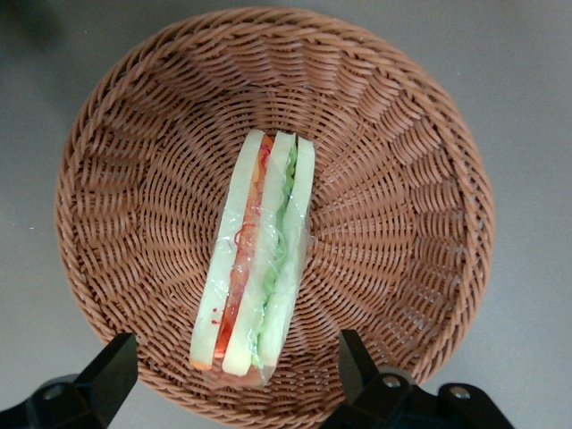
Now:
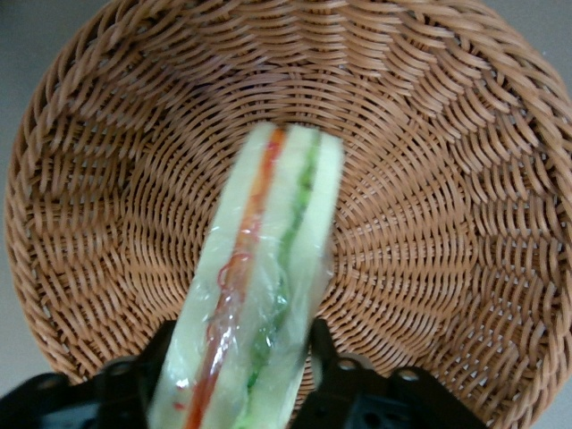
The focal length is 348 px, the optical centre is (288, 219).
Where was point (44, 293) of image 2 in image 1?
[82, 263]
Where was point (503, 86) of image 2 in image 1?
[413, 101]
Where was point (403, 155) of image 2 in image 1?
[354, 152]
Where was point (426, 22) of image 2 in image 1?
[356, 58]
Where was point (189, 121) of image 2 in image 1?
[191, 129]
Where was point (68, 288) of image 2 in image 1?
[100, 260]
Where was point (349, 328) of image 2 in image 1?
[319, 290]
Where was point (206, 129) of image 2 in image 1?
[204, 135]
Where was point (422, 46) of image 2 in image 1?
[357, 73]
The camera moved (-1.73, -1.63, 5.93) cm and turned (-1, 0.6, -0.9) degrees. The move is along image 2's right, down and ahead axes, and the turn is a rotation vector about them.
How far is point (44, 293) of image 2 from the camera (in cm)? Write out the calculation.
Match in image 1: (82, 263)
Lens distortion: small
Without the rotation = (82, 263) rotated by (1, -0.6, 0.9) degrees = (77, 254)
Disparity in y = 254 − 293 = -39 px
Pixels from centre = 254 − 219 = 35 px
Depth = (focal length × move down − pixels from centre × move ahead) / disparity = (348 × (-1.63) − 35 × 5.93) / (-39) = (-567.24 − 207.55) / (-39) = -774.79 / (-39) = 19.9 cm
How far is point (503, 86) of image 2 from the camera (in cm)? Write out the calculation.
Match in image 1: (413, 101)
Lens distortion: small
Without the rotation = (413, 101) rotated by (1, -0.6, 0.9) degrees = (412, 97)
Disparity in x = 412 − 503 = -91 px
Pixels from centre = 412 − 288 = 124 px
Depth = (focal length × move right − pixels from centre × move ahead) / disparity = (348 × (-1.73) − 124 × 5.93) / (-91) = (-602.04 − 735.32) / (-91) = -1337.36 / (-91) = 14.7 cm
